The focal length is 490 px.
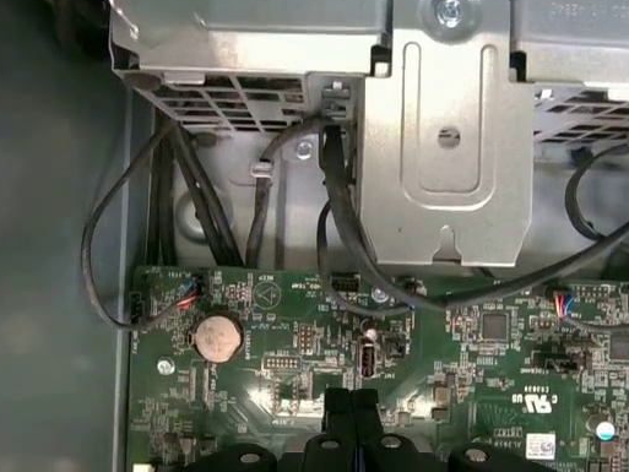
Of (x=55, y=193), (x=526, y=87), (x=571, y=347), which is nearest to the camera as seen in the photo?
(x=526, y=87)

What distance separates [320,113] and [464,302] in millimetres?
99

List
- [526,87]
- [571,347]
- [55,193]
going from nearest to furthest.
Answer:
[526,87], [55,193], [571,347]

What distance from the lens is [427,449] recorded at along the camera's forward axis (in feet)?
0.364

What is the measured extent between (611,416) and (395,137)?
174 mm

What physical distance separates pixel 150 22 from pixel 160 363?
14.3 centimetres

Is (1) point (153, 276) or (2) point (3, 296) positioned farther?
(1) point (153, 276)

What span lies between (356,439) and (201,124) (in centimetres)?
14.8

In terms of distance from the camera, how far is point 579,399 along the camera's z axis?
0.216 metres

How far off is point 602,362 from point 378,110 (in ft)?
0.543

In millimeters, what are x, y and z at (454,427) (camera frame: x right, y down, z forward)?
(62, 85, 217)

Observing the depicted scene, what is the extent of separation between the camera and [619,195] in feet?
0.754

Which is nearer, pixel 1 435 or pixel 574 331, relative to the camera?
pixel 1 435

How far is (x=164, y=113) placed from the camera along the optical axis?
0.677 feet

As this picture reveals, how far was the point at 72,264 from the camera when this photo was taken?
172mm

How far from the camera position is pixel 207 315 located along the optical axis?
21.3 centimetres

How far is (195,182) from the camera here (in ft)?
0.739

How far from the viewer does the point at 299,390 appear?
0.218 metres

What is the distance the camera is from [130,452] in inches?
8.59

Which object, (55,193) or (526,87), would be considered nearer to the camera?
(526,87)

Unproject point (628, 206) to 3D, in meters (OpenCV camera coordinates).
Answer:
(0.151, -0.014, 0.229)

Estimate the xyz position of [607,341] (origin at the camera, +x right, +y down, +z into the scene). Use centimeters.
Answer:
(13.2, 4.7, 21.6)

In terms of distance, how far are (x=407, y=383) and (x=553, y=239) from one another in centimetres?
9.7
